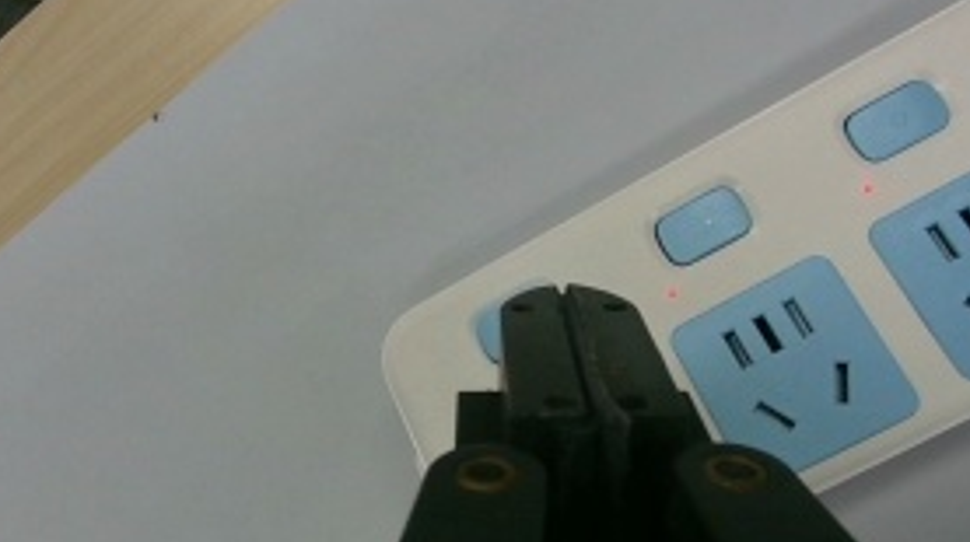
Q1. How wide is the small blue switch near (905, 113), so I know how far to open the claw?
A1. 0.4 in

Q2. How long is the small blue switch near (905, 113), measured along its longest visible side?
A2. 0.7 in

